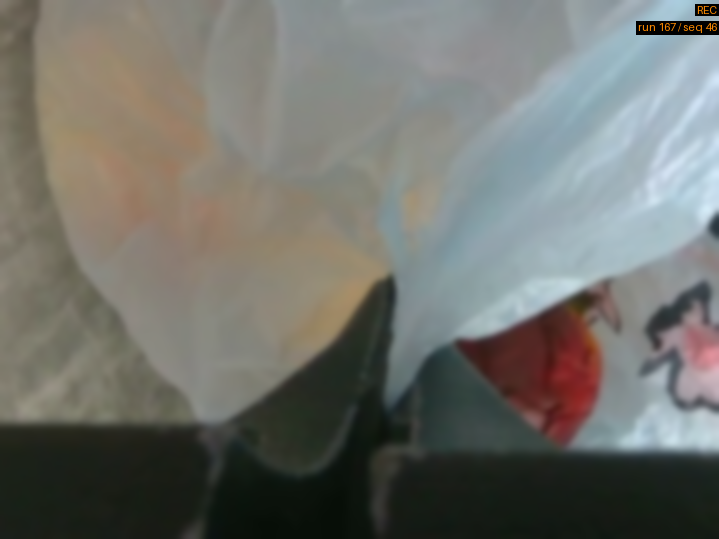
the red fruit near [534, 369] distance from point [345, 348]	0.12 meters
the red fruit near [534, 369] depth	0.21 meters
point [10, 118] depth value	0.25 meters
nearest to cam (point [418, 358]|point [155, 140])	Point [418, 358]
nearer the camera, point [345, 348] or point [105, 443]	Point [105, 443]
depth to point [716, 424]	0.22 meters
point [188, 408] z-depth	0.33 meters
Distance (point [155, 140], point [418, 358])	0.16 meters
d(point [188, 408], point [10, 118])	0.14 meters
